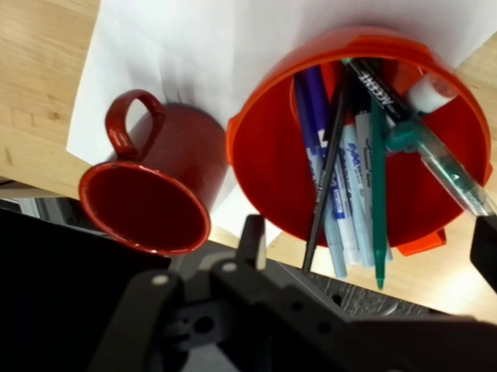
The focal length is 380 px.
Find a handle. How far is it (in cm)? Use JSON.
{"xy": [126, 150], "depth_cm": 24.3}
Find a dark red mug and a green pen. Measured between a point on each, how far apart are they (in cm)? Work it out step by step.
Dark red mug: pixel (148, 191), depth ~ 31.1 cm
Green pen: pixel (379, 119), depth ~ 21.7 cm
Offset in the image plane ~ 17.4 cm
Depth offset = 31.1 - 21.7 = 9.4 cm
Distance = sqrt(offset in the image plane**2 + depth offset**2) = sqrt(17.4**2 + 9.4**2) = 19.8 cm
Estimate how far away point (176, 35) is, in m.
0.257
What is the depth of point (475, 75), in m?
0.244
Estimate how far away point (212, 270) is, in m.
0.111
